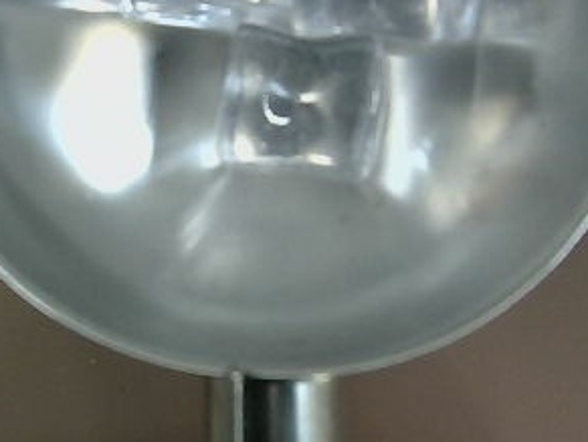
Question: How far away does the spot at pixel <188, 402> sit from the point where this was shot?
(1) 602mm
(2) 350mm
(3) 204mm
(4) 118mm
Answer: (2)

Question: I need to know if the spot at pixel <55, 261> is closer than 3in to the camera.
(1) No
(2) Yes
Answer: (1)

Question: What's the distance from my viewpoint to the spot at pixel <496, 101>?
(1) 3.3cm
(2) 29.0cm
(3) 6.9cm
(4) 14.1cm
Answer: (4)

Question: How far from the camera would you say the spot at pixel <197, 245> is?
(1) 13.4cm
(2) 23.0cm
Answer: (1)

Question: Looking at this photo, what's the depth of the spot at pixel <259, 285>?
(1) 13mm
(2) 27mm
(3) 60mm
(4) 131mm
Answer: (4)

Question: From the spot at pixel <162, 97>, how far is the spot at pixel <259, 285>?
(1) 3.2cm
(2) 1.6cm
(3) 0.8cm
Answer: (1)

